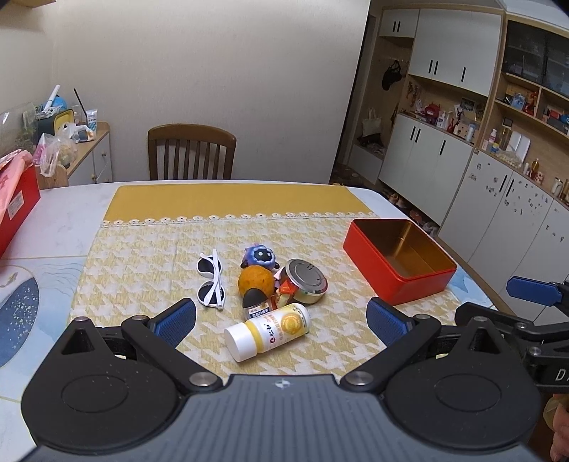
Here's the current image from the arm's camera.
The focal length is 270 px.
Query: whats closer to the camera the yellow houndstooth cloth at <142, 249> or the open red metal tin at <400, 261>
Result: The closer one is the yellow houndstooth cloth.
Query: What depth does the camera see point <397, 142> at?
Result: About 245.1 cm.
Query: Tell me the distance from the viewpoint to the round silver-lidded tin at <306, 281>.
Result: I'd say 39.0 cm.
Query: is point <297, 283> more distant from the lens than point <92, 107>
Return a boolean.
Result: false
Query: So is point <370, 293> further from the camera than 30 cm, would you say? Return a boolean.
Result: true
